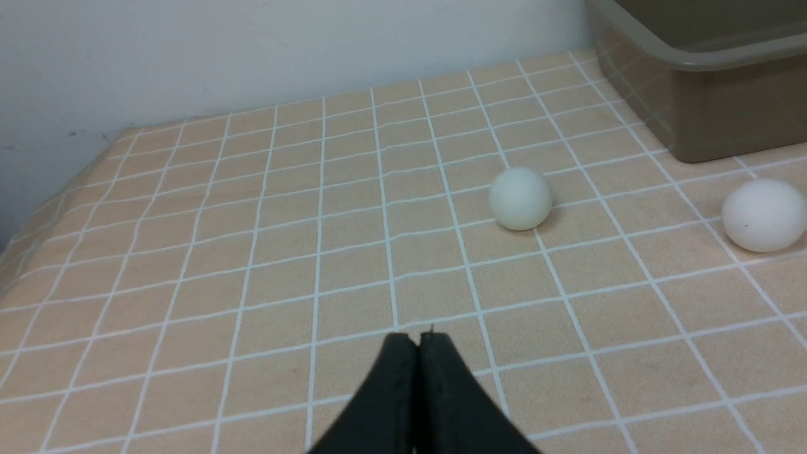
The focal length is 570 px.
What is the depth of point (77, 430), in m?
0.30
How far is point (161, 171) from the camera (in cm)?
50.1
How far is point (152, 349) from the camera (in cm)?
33.7
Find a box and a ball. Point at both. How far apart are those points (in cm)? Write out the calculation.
Box: pixel (693, 59), depth ≈ 31.3 cm
Ball: pixel (521, 198), depth ≈ 34.2 cm
Gap across the image ≈ 11.5 cm
Depth gap = 34.2 − 31.3 = 2.9 cm
Straight-line distance = √(gap across the image² + depth gap²) = √(11.5² + 2.9²) = 11.9 cm
